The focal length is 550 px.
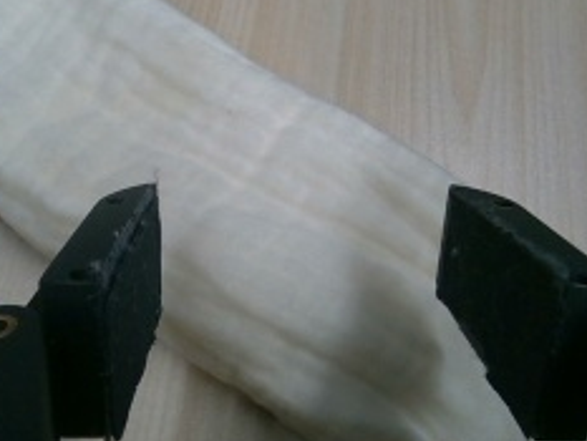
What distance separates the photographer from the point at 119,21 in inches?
5.90

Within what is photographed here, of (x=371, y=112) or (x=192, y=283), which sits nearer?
(x=192, y=283)

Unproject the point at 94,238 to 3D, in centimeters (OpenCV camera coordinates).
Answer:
(-2.9, 0.3, 7.7)

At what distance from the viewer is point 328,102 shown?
0.155 metres

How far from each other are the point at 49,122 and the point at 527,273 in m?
0.117

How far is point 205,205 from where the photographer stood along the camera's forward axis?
134 millimetres

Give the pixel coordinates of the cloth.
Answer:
(225, 142)

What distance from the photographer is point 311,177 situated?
0.145 meters

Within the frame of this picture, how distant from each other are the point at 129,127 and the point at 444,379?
9.7cm

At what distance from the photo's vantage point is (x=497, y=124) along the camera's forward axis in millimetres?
166

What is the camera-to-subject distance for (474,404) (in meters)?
0.108

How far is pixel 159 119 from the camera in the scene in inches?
5.67

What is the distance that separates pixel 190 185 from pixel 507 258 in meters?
0.081

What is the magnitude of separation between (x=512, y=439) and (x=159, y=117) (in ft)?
0.360

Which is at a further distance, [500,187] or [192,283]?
[500,187]

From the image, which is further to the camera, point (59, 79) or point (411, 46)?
point (411, 46)

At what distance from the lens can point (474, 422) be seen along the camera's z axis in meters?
0.106

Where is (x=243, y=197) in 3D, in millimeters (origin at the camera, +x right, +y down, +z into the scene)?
(-13, -6, 139)
